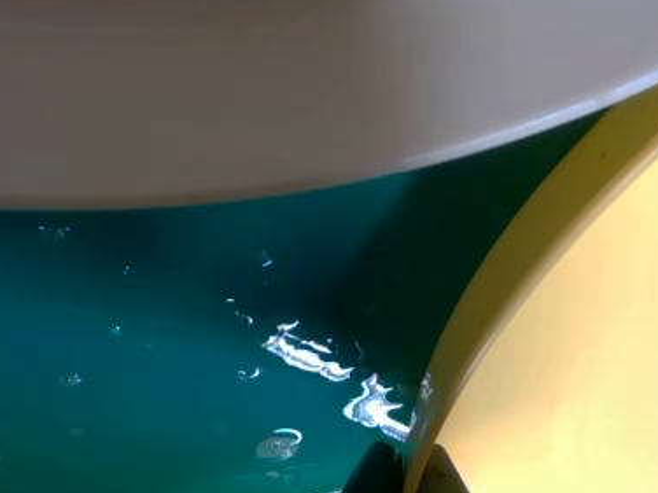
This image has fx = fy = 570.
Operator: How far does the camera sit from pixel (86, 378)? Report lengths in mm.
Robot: Close to 93 millimeters.
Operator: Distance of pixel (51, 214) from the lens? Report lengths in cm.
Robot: 7.5 centimeters from the camera.
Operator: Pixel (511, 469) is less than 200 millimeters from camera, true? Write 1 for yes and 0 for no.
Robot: 1
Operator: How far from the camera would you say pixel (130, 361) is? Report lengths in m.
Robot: Looks like 0.092 meters.
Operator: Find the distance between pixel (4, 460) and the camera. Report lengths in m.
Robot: I'd say 0.101 meters.
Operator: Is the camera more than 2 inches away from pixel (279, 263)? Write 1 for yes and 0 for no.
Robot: 1
